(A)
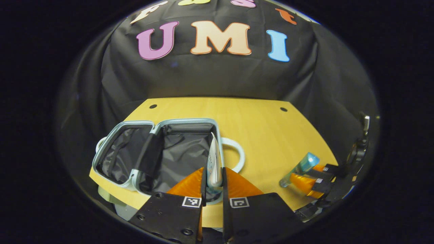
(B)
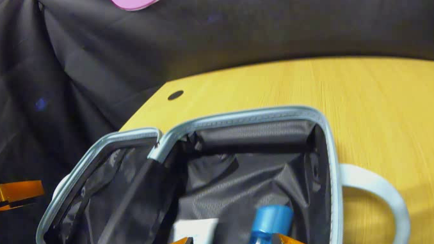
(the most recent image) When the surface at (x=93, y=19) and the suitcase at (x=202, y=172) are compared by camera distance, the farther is the surface at (x=93, y=19).
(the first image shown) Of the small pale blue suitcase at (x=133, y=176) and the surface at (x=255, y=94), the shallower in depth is the small pale blue suitcase at (x=133, y=176).
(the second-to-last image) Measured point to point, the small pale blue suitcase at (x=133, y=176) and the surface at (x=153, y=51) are 69cm apart.
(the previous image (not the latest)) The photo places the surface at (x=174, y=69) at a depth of 53cm.
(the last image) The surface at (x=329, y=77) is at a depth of 43cm.
